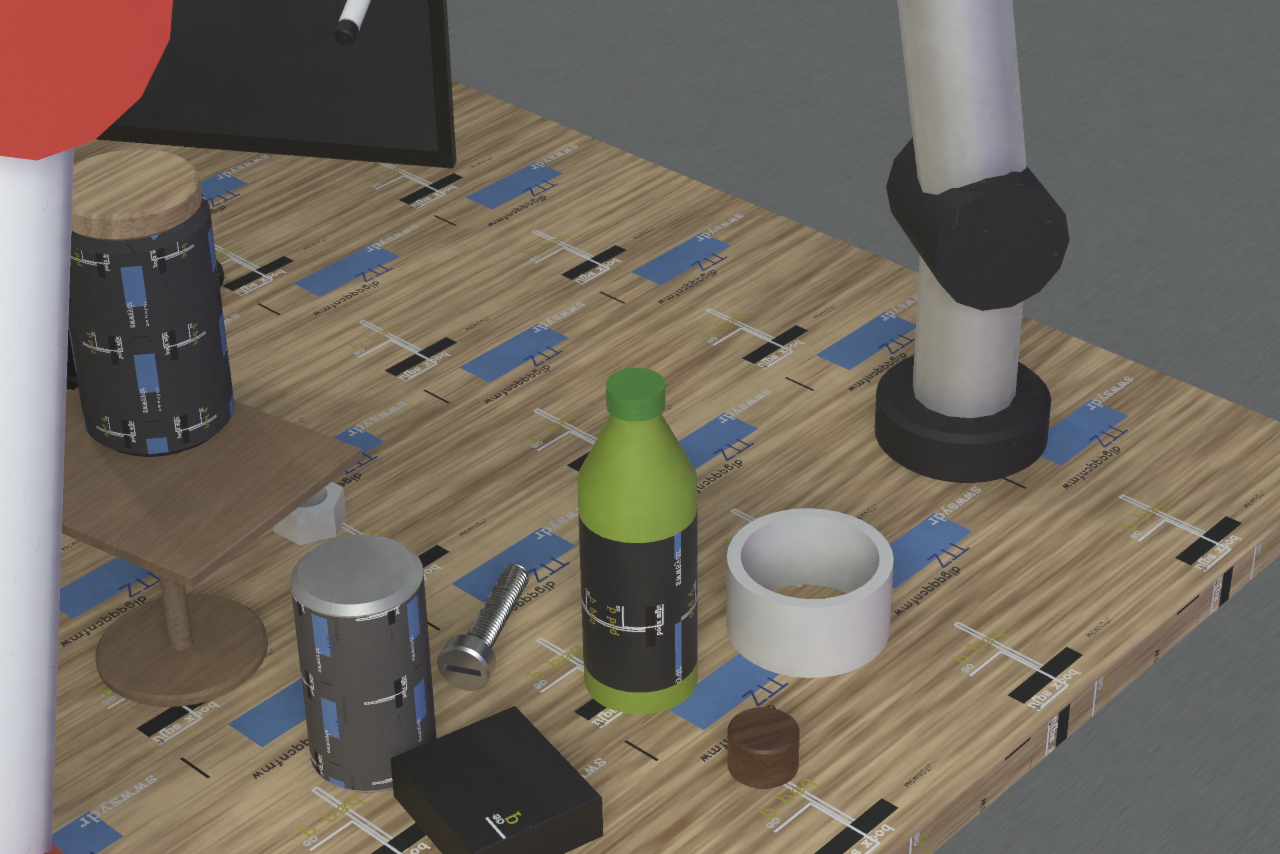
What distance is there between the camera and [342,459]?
1.30 metres

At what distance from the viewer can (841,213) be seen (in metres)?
3.43

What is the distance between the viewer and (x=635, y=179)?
1.83m

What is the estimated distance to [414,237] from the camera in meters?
1.76

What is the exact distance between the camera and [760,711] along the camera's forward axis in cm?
128.5

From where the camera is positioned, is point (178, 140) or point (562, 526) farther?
point (178, 140)

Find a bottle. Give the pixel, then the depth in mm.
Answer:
(638, 554), 1266 mm

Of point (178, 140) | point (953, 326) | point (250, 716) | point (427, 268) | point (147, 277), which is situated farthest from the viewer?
point (427, 268)

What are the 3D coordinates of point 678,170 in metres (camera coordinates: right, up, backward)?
(0.055, 0.366, -3.539)

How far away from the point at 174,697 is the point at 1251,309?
2.16 metres

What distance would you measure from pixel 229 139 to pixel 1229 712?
1381 mm

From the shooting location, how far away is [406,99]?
60.04 inches

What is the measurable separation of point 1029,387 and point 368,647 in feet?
1.63

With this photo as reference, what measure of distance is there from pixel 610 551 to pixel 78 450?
28.8 centimetres

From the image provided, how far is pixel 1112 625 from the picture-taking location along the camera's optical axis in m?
1.38

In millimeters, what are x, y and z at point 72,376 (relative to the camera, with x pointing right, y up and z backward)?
(-365, 32, -1595)

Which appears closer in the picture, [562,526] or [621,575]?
[621,575]

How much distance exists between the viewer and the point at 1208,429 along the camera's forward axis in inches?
60.78
